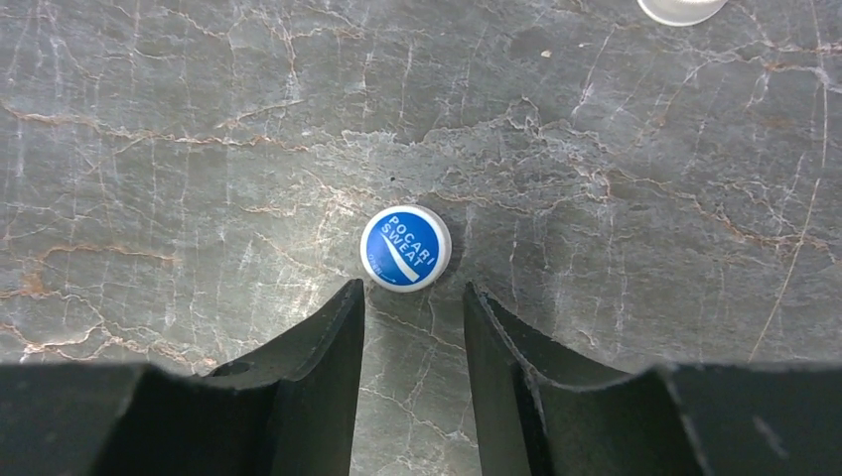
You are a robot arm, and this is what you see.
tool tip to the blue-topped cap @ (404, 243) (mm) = 18
